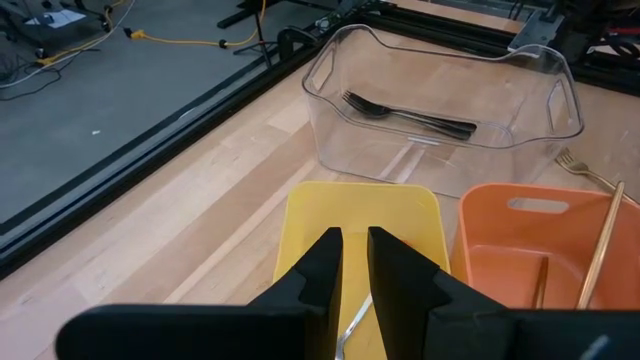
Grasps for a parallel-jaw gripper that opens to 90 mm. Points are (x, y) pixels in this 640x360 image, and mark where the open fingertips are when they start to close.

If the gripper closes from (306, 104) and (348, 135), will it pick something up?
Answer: No

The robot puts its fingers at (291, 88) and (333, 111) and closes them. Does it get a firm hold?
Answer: Yes

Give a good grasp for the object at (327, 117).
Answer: [[293, 97], [338, 99]]

